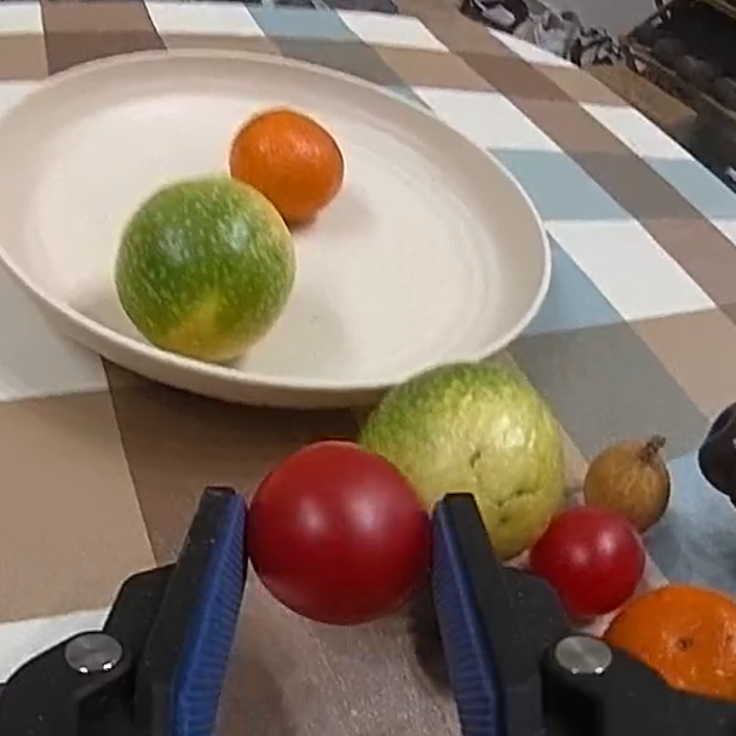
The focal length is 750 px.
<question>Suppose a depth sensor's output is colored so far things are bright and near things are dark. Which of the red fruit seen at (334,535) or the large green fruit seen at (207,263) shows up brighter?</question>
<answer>the large green fruit</answer>
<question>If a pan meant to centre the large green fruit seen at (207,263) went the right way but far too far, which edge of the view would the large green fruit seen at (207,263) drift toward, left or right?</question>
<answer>right</answer>
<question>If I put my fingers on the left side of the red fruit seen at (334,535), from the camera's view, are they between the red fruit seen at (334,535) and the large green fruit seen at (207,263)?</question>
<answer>yes</answer>
